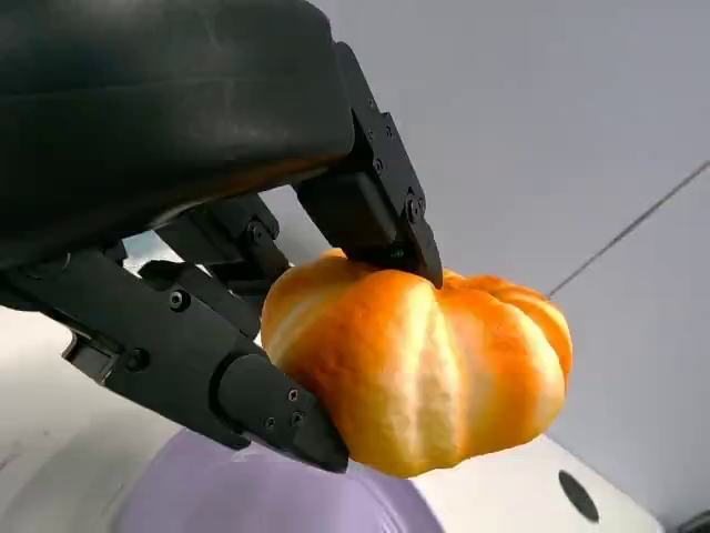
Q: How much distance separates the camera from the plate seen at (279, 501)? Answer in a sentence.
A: The estimated depth of the plate seen at (279, 501) from the camera is 24.0cm.
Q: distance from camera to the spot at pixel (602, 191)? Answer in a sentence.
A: From the viewpoint of this photo, the spot at pixel (602, 191) is 38.7cm away.
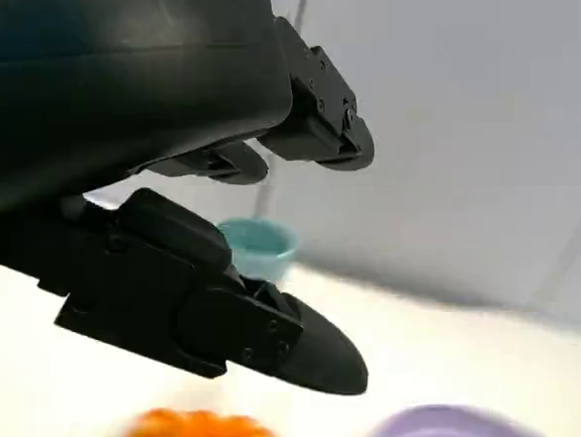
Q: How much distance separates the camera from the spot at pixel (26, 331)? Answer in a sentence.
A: The estimated depth of the spot at pixel (26, 331) from the camera is 32.5cm.
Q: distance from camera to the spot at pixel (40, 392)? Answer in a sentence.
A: From the viewpoint of this photo, the spot at pixel (40, 392) is 28.0cm away.
